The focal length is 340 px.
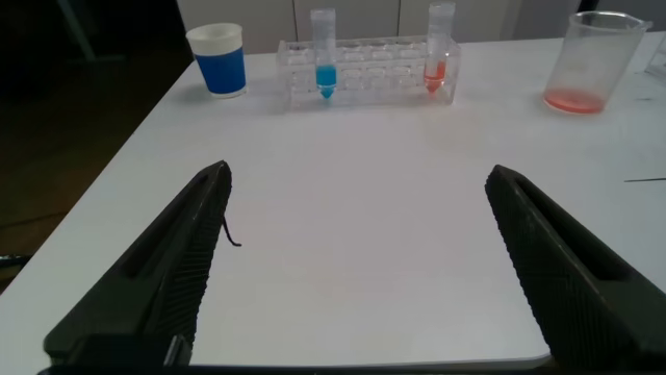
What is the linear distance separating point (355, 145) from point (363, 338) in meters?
0.231

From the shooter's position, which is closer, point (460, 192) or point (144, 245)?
point (144, 245)

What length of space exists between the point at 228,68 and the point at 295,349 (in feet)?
1.312

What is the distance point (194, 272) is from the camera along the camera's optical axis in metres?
0.086

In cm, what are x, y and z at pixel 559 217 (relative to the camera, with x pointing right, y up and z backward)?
(6.0, -0.8, -8.7)

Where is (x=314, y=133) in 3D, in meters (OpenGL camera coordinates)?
(-0.016, 0.066, -0.424)

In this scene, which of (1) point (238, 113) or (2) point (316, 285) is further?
(1) point (238, 113)

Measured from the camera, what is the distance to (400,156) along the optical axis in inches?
14.96

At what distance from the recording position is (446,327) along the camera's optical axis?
0.228m

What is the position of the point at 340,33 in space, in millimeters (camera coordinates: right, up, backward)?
(53, 597, -1315)

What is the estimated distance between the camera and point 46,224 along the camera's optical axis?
4.617ft

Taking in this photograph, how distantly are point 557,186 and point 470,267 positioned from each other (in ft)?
0.477

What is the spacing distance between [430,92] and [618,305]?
0.441m

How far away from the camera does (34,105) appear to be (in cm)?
227.6

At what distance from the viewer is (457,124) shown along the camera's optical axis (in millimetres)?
425

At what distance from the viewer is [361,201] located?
0.327m

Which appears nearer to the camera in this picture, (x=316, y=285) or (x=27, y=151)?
(x=316, y=285)

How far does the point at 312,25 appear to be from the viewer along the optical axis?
0.422 metres

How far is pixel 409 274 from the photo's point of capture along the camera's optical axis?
26.2 cm

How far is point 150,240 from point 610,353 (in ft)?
0.327

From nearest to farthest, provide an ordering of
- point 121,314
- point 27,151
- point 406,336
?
point 121,314 < point 406,336 < point 27,151

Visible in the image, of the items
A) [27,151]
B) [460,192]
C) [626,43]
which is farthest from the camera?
[27,151]

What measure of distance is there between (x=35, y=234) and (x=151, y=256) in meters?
1.734
